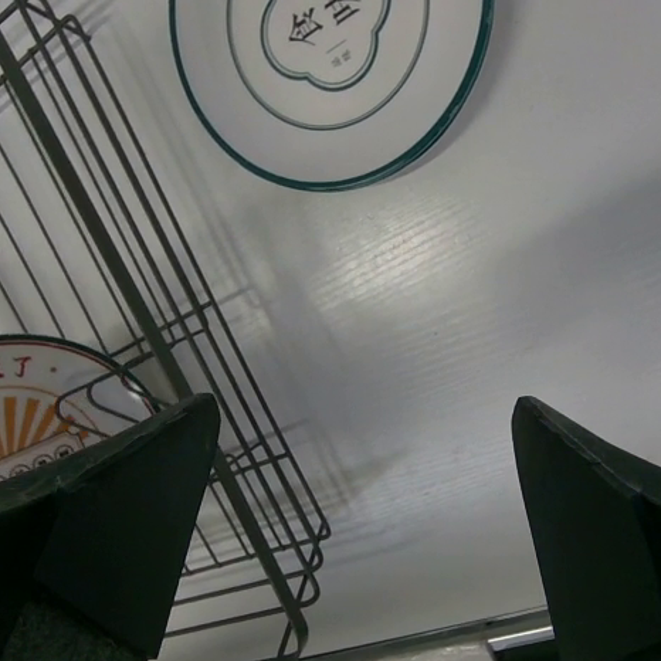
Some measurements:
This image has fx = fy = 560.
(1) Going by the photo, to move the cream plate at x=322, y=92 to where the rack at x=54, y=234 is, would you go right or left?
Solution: left
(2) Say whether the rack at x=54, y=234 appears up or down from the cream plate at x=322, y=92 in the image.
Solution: down
